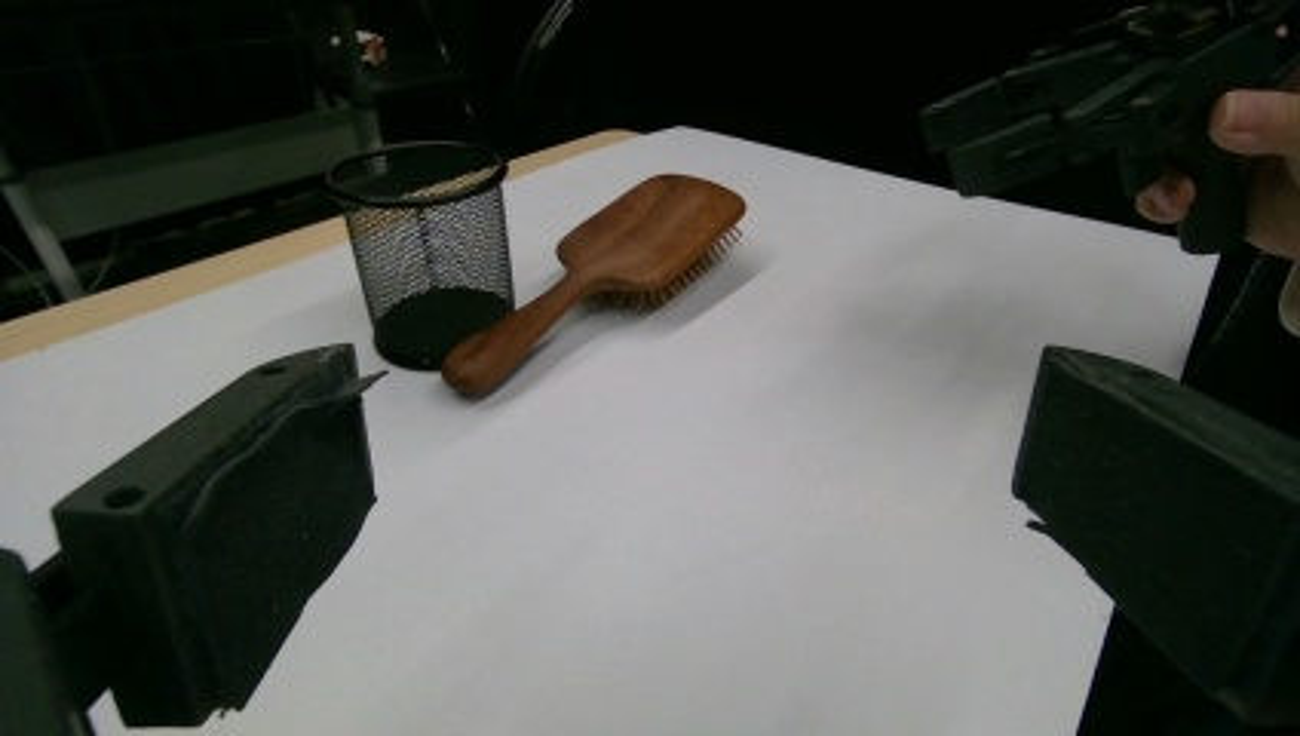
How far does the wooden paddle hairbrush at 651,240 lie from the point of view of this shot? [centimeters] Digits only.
40.3

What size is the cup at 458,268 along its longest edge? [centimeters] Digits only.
11.3

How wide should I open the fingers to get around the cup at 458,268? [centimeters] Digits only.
7.7

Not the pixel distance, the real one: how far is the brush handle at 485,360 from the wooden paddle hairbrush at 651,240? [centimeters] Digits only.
13.1

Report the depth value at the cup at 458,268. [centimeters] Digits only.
33.3

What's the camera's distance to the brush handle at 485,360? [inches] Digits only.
13.1

